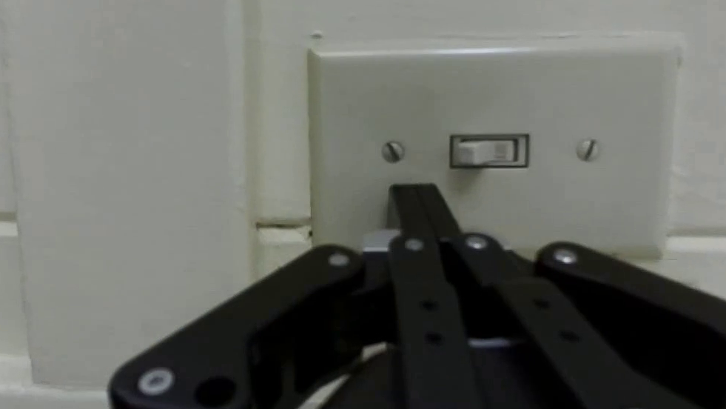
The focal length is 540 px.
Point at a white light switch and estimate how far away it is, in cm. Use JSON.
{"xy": [484, 151], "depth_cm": 16.7}
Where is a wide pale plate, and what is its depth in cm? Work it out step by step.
Position in the image: (553, 92)
Opposite edges: (311, 146), (670, 146)
Size in pixels = 670 - 311 = 359 px
Real size: about 11.0 cm
Depth = focal length * real size / size in pixels = 540 * 11.0 / 359 = 16.5 cm
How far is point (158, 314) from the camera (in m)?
0.174
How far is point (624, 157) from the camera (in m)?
0.166
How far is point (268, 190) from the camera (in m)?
0.181
